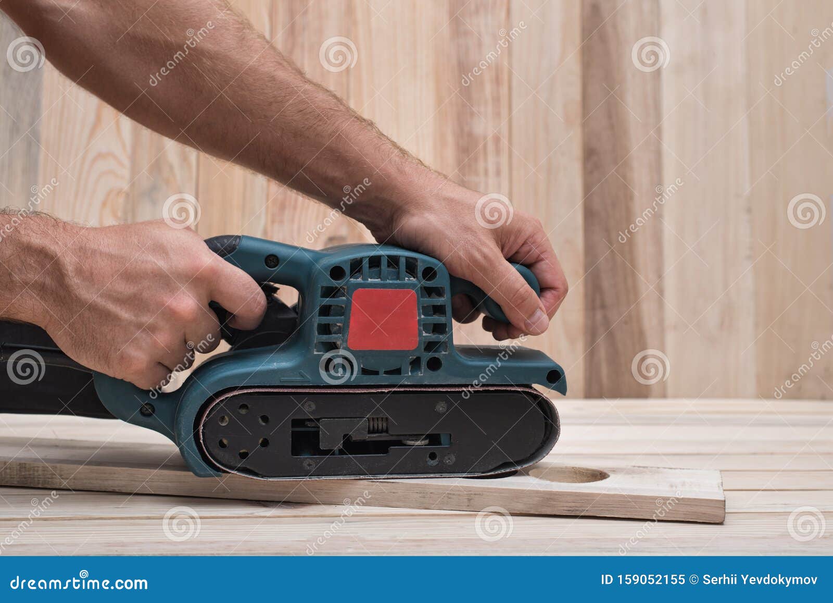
How long is the drilled hole in wood, in centimetres? Round it. Say it as you would aloud.
five centimetres
